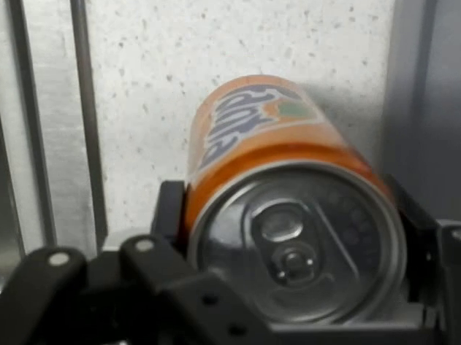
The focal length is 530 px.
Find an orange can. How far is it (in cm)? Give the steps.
Location: (291, 220)
Endpoints: (186, 198), (390, 198)
Size in pixels = 390 - 186 = 204 px
True size ≈ 5.2 cm
Depth = focal length * true size / size in pixels = 530 * 5.2 / 204 = 13.5 cm
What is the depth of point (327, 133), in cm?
15.1
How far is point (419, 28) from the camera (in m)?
0.215
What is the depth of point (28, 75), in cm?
25.8
